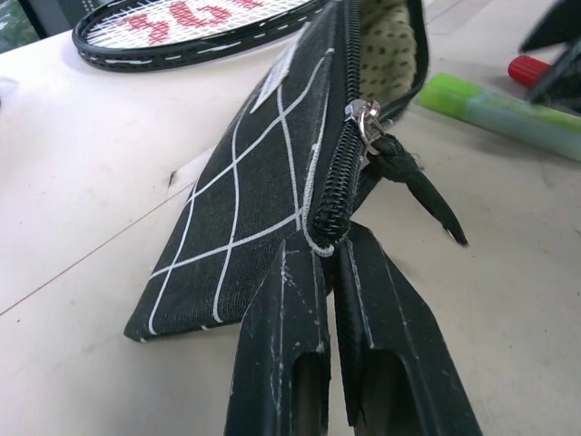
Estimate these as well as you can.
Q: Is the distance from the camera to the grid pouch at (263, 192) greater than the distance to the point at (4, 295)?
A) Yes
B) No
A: B) No
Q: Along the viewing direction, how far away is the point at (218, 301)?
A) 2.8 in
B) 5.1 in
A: B) 5.1 in
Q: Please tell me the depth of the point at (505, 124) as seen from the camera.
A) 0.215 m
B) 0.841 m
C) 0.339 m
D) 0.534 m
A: A) 0.215 m
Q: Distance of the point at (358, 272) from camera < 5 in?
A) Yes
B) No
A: A) Yes
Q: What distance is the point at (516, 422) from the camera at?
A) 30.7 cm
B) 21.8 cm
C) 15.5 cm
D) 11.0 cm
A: D) 11.0 cm
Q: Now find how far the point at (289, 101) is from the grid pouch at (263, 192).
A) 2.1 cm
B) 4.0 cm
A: B) 4.0 cm
